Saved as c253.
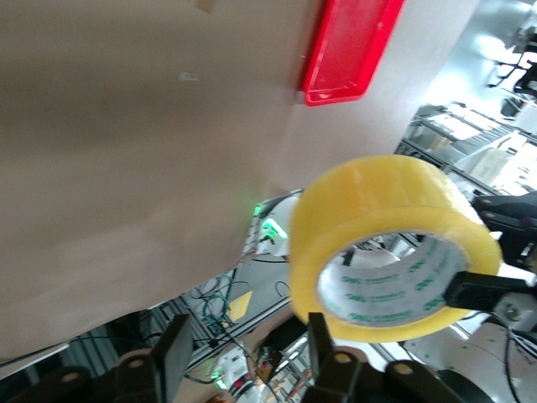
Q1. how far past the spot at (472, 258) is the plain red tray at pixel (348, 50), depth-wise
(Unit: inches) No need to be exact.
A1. 21

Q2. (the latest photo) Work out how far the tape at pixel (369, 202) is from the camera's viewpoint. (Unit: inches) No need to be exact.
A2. 10

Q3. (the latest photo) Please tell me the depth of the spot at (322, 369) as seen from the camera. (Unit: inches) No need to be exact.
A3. 4

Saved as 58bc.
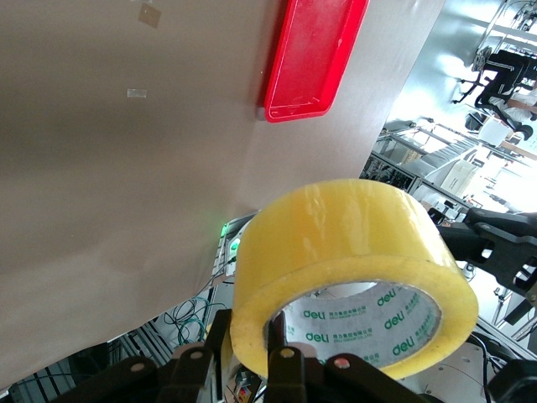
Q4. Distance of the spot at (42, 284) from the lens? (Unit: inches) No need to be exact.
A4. 23

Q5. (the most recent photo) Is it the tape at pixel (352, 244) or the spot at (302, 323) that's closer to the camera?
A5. tape at pixel (352, 244)

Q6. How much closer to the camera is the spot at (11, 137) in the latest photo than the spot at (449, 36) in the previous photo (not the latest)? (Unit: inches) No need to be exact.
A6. 27

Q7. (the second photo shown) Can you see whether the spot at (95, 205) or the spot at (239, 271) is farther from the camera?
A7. spot at (95, 205)

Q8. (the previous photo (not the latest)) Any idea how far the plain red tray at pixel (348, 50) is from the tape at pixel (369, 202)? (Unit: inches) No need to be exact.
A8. 26

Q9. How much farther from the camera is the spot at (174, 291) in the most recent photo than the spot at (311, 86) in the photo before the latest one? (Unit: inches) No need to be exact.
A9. 7

